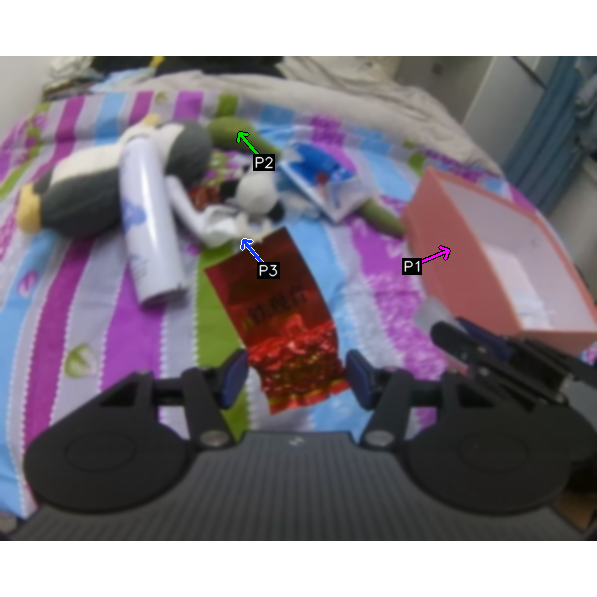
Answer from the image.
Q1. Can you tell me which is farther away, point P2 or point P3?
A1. Point P2

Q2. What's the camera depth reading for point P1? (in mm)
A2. 335 millimeters

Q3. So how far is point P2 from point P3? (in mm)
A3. 285 millimeters

